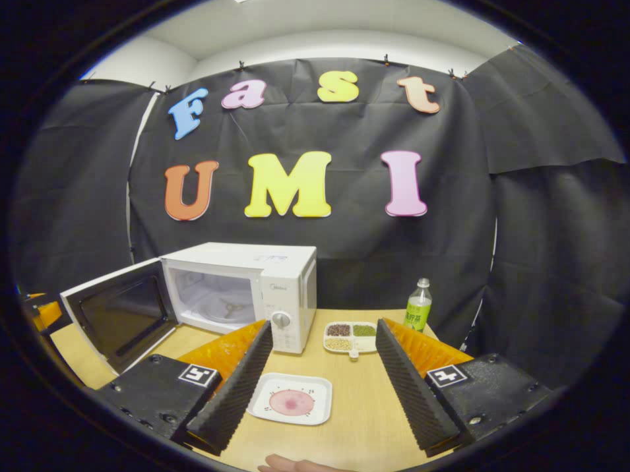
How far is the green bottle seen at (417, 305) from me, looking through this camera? Close to 18.2 inches.
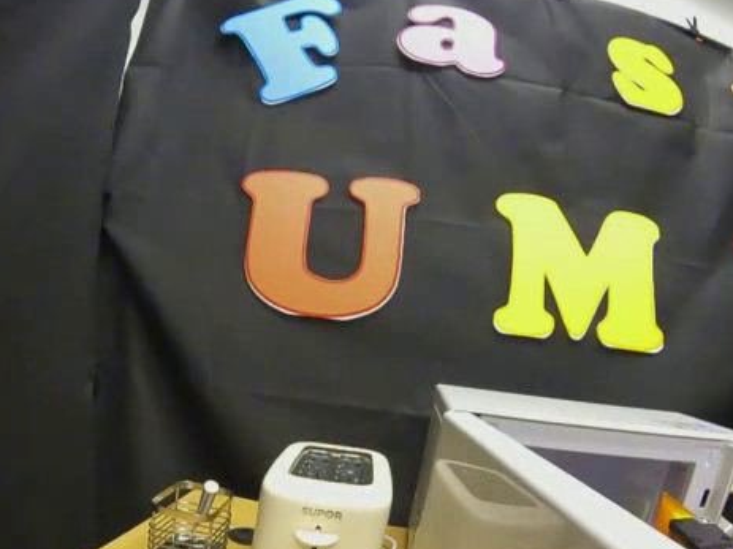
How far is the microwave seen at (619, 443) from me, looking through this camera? Close to 17.0 inches.
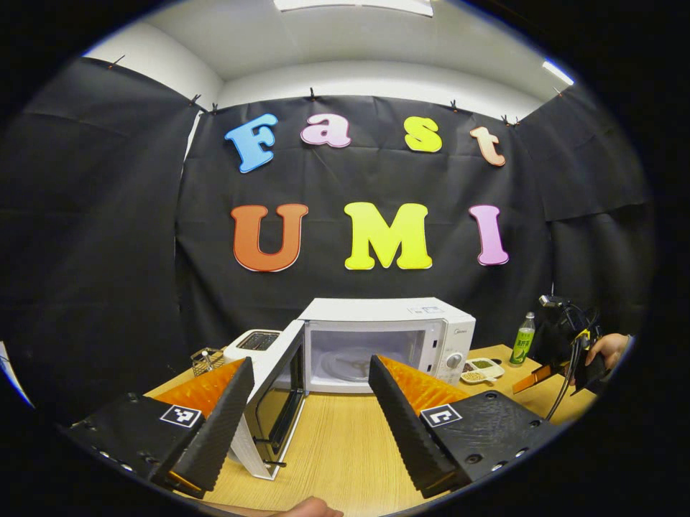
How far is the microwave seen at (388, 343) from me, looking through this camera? Close to 24.5 inches.
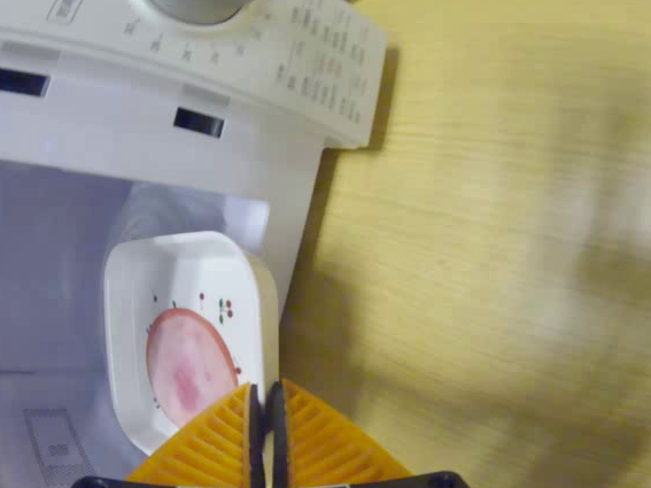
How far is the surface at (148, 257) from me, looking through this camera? Close to 8.4 inches.
